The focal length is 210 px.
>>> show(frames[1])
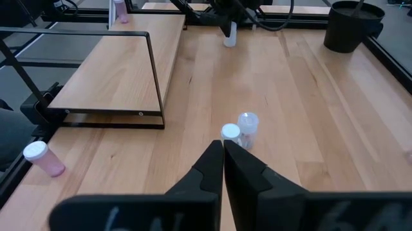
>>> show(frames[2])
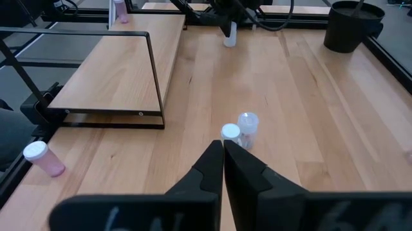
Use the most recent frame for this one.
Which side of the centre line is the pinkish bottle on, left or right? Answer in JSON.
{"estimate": "left"}
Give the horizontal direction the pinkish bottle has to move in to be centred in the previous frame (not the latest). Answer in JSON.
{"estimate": "right"}
